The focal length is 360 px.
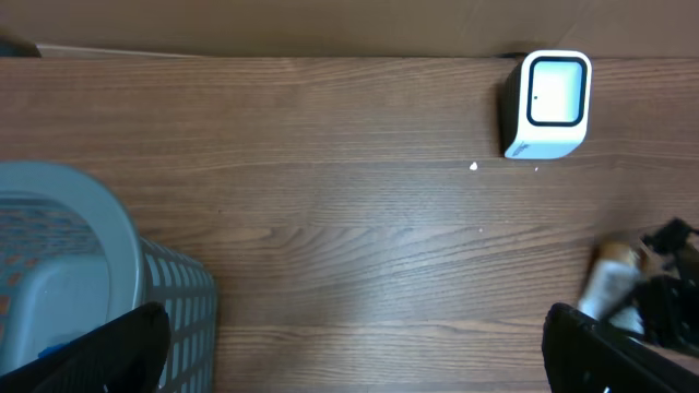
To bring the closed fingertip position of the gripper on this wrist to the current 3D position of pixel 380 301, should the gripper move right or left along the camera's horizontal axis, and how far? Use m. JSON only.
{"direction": "right", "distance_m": 0.039}

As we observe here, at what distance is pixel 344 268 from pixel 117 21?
45.1cm

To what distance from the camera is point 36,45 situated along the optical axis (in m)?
0.524

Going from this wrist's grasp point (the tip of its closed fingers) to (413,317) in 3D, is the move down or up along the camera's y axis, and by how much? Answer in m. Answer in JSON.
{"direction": "down", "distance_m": 0.118}

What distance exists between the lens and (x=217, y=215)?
471 millimetres

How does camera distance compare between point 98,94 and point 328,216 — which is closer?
point 328,216

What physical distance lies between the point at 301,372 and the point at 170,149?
0.345m

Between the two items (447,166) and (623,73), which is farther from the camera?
(623,73)

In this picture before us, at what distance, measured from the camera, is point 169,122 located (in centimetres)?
49.8

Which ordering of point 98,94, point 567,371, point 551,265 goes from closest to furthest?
point 567,371 → point 551,265 → point 98,94

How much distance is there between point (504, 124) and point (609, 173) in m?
0.166

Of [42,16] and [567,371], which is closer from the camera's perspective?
[567,371]

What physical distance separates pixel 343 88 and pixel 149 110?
27.9cm

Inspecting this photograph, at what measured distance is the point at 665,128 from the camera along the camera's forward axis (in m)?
0.512

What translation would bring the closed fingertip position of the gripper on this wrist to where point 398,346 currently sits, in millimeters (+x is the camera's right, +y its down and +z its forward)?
(60, 152, 346)

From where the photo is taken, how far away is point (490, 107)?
513 mm

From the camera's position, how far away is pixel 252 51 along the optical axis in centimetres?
51.9

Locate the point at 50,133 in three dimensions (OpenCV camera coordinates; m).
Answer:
(-0.420, -0.090, 0.492)

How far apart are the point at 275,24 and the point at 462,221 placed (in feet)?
1.194

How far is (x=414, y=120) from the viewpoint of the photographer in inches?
19.94

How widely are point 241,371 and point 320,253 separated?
0.562 feet

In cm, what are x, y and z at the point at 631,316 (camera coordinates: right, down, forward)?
(31.5, 13.3, 39.3)

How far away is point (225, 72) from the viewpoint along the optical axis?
0.517m

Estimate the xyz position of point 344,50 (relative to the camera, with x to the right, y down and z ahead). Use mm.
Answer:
(-9, -216, 521)

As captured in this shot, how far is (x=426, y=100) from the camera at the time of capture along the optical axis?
0.513 metres

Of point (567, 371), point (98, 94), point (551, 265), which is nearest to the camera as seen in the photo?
point (567, 371)

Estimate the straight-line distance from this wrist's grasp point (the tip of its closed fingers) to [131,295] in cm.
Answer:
14.2
